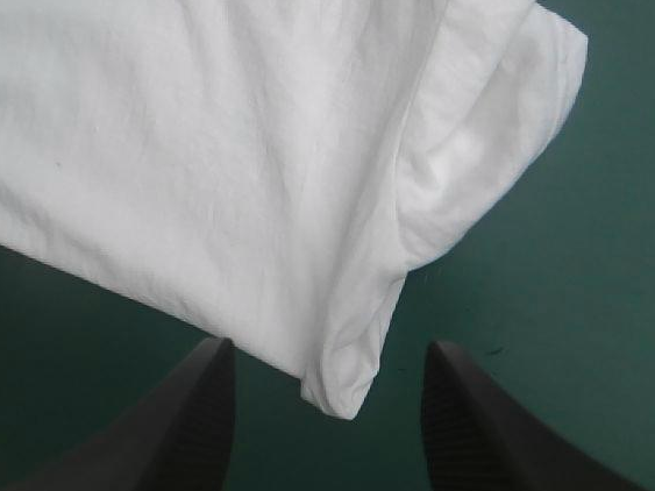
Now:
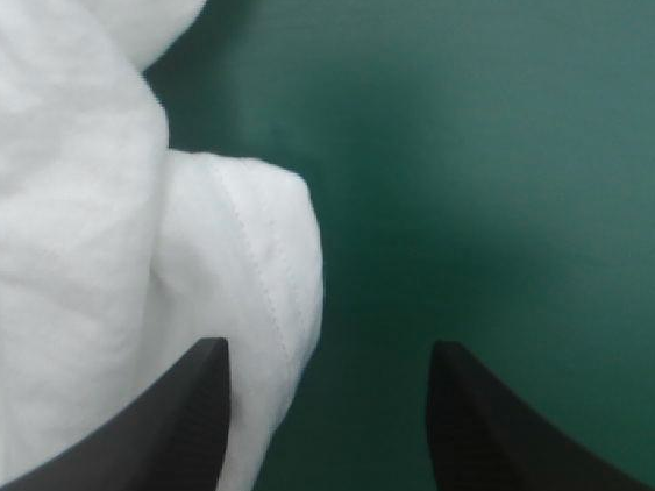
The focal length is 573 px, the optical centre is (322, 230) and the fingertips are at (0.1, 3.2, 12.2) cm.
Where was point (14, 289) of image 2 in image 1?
[451, 31]
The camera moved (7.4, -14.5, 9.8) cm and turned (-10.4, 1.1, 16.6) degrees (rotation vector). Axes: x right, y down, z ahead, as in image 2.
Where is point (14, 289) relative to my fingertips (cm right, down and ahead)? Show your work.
Match in image 1: (451, 31)
Lens distortion: small
Corrected for the turn = (451, 31) rotated by (10.4, -1.1, -16.6) degrees = (367, -123)
Shift in y = -123 - 289 = -412 px
Pixels from centre = -123 - 230 = -353 px
Depth = (focal length * move down - pixels from centre * move ahead) / shift = (573 * (-14.5) - (-353) * 9.8) / (-412) = (-8308.5 - (-3459.4)) / (-412) = -4849.1 / (-412) = 11.8 cm
Right of the camera = (x - centre x) * depth / focal length = (14 - 322) * 11.8 / 573 = -6.3 cm
Down from the camera = (y - centre y) * depth / focal length = (289 - 230) * 11.8 / 573 = 1.2 cm
From the fingertips = (right, down, depth) - fingertips = (-6.3, 1.2, 11.8) - (0.1, 3.2, 12.2) = (-6.4, -2.0, -0.4) cm
Is that point where the fingertips would close? no
